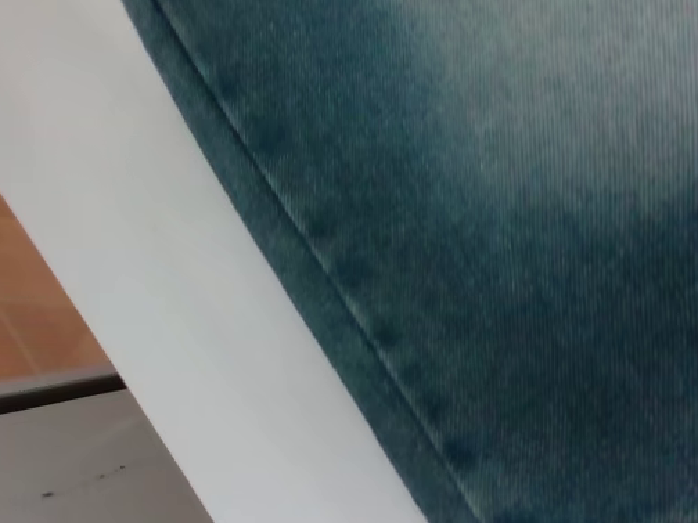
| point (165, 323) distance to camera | 26.3 cm |
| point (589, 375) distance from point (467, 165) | 5.8 cm |
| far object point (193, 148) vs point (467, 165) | Point (193, 148) |
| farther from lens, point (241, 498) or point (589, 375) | Point (241, 498) |
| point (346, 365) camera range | 22.5 cm |
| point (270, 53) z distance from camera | 23.7 cm |
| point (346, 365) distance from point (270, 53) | 9.0 cm |
